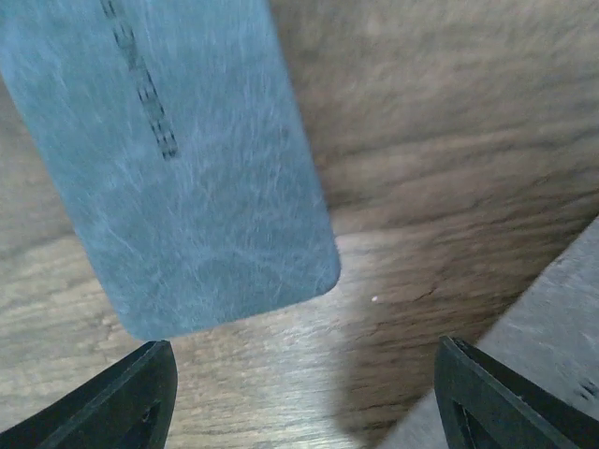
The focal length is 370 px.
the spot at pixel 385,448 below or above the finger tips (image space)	below
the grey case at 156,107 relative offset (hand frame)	1.4 in to the left, 2.4 in up, 0.8 in forward
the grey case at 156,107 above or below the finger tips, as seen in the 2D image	above
